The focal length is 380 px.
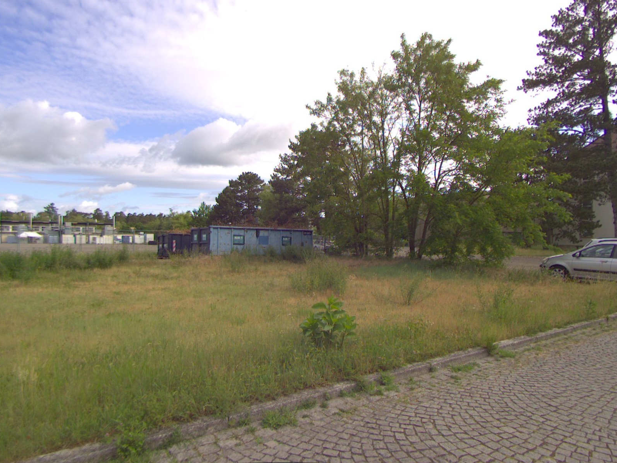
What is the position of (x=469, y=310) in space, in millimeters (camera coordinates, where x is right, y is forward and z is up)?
(3258, 7907, -1545)

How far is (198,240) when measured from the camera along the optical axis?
19.2 metres

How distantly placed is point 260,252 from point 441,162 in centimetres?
974

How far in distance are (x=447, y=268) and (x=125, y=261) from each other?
40.6 feet

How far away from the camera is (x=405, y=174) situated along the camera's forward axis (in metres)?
15.7

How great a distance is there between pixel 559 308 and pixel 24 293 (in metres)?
11.9

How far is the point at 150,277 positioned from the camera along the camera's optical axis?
11.8m

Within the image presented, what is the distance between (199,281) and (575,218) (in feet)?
203

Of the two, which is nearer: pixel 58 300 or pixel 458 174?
pixel 58 300

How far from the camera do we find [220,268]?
14337 millimetres

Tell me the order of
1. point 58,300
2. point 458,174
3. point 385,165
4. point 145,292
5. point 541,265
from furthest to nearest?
point 385,165, point 458,174, point 541,265, point 145,292, point 58,300

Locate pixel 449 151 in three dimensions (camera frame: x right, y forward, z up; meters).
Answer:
(5.29, 14.70, 2.89)

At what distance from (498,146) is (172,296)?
11293 millimetres

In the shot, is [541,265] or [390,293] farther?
[541,265]

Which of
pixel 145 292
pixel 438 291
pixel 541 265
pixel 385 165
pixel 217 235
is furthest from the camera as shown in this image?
pixel 217 235

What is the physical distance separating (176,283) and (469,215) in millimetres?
10213

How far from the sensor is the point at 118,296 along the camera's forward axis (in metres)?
8.71

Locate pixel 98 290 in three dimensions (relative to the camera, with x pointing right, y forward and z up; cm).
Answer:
(-539, 943, -146)

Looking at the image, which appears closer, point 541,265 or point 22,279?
point 22,279

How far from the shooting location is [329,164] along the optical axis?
17.5 meters

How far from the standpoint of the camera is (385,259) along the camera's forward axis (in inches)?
640

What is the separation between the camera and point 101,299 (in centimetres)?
823

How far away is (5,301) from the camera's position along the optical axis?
25.0 ft
